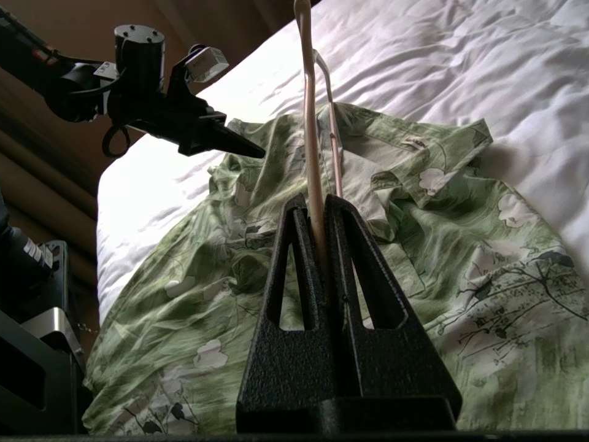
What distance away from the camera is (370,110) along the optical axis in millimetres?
584

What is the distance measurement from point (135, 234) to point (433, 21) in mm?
651

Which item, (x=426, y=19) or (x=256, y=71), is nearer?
(x=426, y=19)

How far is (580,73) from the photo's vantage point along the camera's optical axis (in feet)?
1.50

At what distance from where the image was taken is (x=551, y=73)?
1.557 feet

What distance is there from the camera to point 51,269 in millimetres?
736

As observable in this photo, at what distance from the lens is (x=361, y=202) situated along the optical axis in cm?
49.4

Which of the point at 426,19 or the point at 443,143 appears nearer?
the point at 443,143

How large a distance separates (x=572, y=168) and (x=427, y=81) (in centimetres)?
26.4

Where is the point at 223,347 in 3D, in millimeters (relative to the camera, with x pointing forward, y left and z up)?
(451, 85, -147)

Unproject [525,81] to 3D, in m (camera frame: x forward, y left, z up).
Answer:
(0.486, -0.285, 0.172)

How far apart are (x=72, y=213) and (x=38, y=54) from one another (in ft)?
4.23

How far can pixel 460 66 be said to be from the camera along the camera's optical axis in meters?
0.57

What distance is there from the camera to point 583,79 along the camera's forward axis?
1.474ft

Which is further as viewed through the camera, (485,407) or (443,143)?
(443,143)

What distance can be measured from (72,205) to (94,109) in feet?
4.28

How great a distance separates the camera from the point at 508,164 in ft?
1.39

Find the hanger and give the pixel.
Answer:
[309,123]
